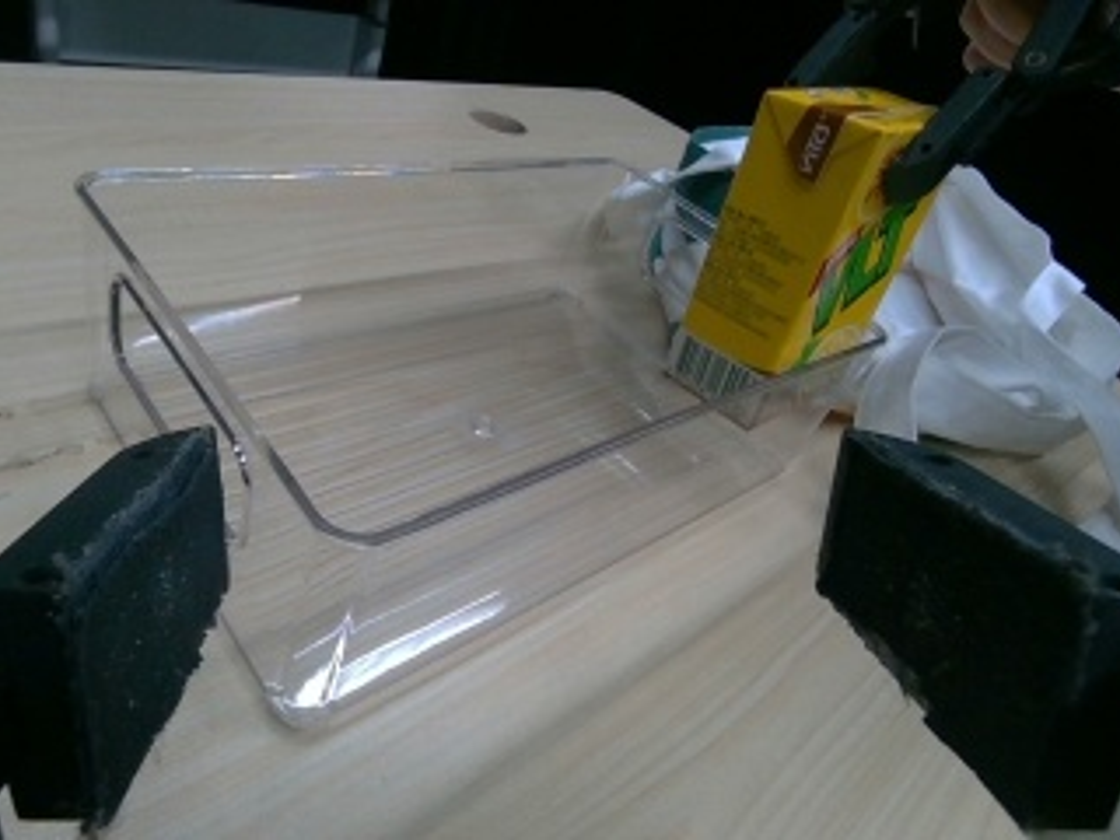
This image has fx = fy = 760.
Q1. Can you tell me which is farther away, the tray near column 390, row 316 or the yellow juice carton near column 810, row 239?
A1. The tray.

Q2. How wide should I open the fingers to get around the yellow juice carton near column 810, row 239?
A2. Roughly 6.1 cm.

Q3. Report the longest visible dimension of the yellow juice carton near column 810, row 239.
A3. Roughly 9.5 cm.

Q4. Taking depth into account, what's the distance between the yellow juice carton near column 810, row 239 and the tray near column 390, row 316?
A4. Roughly 18.7 cm.

